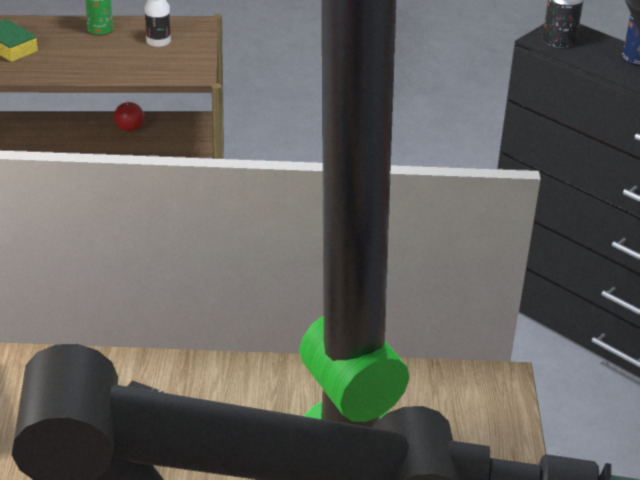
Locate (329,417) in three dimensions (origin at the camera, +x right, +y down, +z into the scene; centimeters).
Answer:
(1.1, 20.7, 151.3)

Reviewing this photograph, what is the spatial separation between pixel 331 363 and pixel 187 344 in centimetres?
53.9

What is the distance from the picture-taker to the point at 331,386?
1454mm

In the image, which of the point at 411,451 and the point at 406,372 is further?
the point at 406,372

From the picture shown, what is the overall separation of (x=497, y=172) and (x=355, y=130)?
1.823 feet

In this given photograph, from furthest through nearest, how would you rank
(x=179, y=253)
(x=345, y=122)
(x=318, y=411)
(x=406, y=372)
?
(x=179, y=253) → (x=318, y=411) → (x=406, y=372) → (x=345, y=122)

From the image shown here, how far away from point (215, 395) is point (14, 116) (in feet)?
4.69

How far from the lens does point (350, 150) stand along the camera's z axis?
1.27 metres

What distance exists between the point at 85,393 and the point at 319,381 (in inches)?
16.35

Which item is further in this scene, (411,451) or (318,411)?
(318,411)

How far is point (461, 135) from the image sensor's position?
379.4 centimetres

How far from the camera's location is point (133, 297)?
189.8 cm

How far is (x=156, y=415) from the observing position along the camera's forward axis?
1.16 m

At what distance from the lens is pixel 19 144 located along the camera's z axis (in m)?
2.79

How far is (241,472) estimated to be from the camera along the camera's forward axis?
1210 mm

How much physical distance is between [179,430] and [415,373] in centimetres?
57.7

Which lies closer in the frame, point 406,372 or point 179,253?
point 406,372

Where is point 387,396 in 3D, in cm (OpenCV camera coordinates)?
(7.7, 17.8, 147.6)

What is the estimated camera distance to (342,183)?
51.07 inches

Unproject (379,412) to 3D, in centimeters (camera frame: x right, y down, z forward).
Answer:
(6.8, 19.7, 148.5)

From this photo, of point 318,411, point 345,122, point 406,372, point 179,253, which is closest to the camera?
point 345,122

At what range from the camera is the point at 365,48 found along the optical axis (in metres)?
1.20

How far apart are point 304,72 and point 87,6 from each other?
4.794 feet
